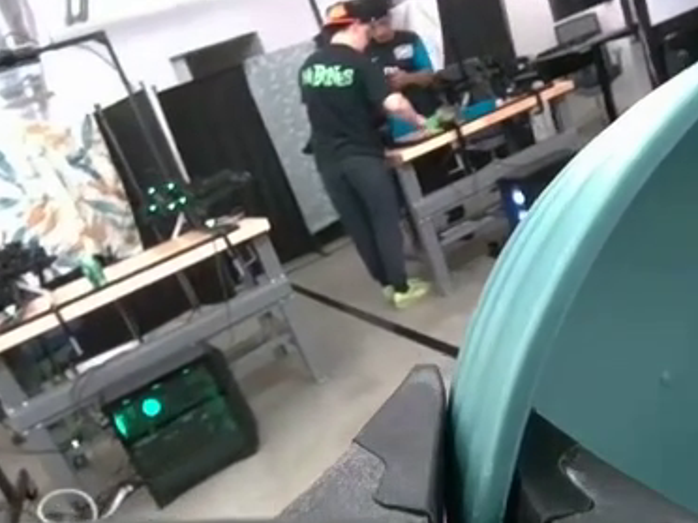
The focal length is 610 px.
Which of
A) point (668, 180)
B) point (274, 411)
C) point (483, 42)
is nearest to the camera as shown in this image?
point (668, 180)

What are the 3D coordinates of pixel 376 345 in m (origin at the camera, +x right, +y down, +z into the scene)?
(0.140, 0.427, 3.043)

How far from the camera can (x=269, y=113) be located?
4.118 m

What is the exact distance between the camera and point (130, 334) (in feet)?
9.235

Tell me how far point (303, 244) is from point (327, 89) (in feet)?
5.043

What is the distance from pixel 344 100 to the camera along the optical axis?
113.19 inches

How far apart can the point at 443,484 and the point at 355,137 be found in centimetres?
293.9

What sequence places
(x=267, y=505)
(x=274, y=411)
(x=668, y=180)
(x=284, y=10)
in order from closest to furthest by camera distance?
1. (x=668, y=180)
2. (x=267, y=505)
3. (x=274, y=411)
4. (x=284, y=10)

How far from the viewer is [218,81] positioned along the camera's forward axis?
408.1cm

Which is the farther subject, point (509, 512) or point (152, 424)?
point (152, 424)

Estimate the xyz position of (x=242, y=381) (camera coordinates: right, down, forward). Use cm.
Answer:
(-54.8, 62.8, 318.5)

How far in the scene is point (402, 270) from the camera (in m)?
3.174

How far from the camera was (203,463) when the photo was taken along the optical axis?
2.315 metres

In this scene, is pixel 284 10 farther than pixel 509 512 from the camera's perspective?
Yes

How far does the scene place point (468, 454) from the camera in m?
0.077

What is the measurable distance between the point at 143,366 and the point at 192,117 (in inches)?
82.52

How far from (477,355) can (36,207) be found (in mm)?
4002

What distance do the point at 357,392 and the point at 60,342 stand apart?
4.091 feet

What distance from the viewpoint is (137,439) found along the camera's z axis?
7.437 feet

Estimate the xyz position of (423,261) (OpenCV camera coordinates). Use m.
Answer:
(0.414, 0.003, 3.360)

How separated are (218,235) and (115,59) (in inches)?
64.64

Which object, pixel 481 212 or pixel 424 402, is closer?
pixel 424 402

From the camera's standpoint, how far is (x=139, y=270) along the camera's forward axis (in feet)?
8.832
